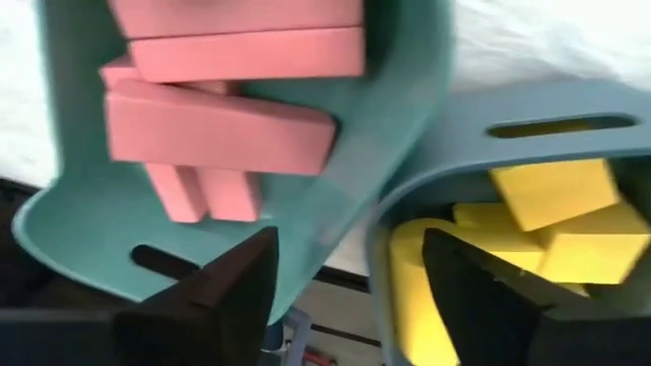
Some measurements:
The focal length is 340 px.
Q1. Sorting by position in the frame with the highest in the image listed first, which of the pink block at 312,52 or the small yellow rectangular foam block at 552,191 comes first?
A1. The pink block.

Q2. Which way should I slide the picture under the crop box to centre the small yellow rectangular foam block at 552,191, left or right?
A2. Left.

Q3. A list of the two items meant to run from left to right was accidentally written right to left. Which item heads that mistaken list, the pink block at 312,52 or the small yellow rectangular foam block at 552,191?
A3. The small yellow rectangular foam block.

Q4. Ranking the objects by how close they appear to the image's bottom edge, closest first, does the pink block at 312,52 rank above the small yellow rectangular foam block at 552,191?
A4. No.

